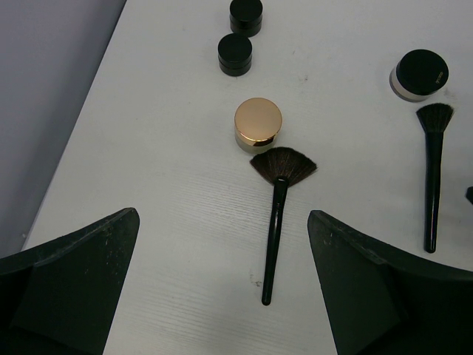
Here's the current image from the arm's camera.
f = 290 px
Question: If someone who confuses left with right were asked to point at the object on the right here, which would they point at, the black fan brush at pixel 434,116 or the black long-handled brush at pixel 283,166?
Answer: the black long-handled brush

Question: If the right half of the photo were blacked out, could you still see the black fan brush at pixel 434,116?
Answer: no

